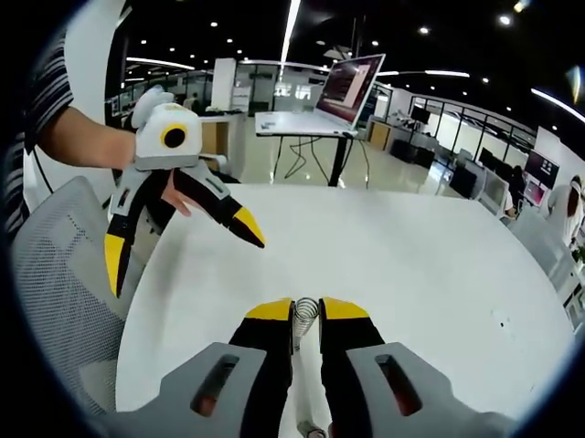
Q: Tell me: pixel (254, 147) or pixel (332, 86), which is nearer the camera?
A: pixel (332, 86)
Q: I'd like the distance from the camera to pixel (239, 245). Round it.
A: 0.3 m
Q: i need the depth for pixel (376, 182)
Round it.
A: 2.7 m
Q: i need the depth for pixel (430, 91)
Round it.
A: 3.8 m
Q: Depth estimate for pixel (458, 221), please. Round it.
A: 0.5 m
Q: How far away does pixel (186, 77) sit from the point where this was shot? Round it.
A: 3.6 m
